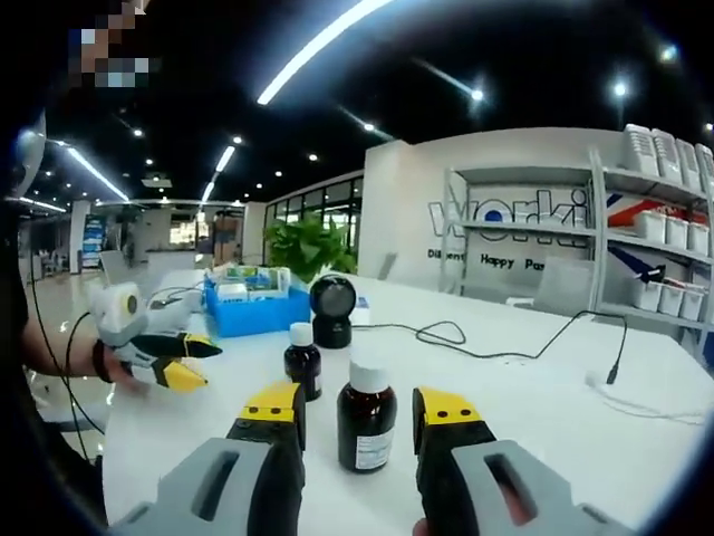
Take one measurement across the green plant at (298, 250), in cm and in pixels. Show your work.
Real size ≈ 27.9 cm
Endpoints: (270, 257), (345, 239)
Apparent size = √((345 − 270)² + (257 − 239)²) = 77 px
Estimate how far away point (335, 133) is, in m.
3.17
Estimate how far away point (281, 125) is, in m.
2.86
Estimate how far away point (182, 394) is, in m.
0.21
